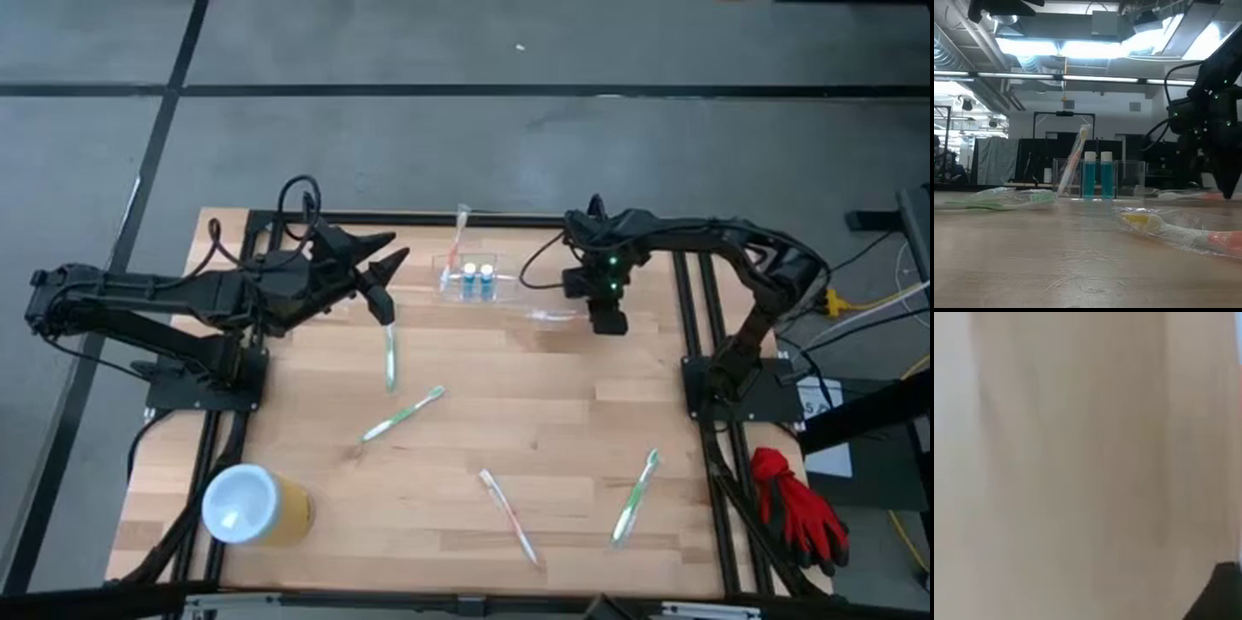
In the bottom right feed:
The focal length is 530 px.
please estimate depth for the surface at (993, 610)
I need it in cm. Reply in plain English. Close to 15.1 cm.
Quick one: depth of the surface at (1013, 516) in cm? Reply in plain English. I'd estimate 14.1 cm.
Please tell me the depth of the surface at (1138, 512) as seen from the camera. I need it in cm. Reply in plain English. Somewhere near 12.6 cm.
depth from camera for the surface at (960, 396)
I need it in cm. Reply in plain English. Close to 14.0 cm.
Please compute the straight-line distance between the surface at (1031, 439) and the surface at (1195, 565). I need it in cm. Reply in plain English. ~4.9 cm
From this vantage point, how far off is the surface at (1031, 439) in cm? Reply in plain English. The surface at (1031, 439) sits about 13.4 cm away.
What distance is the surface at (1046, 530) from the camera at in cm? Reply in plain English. Looks like 13.8 cm.
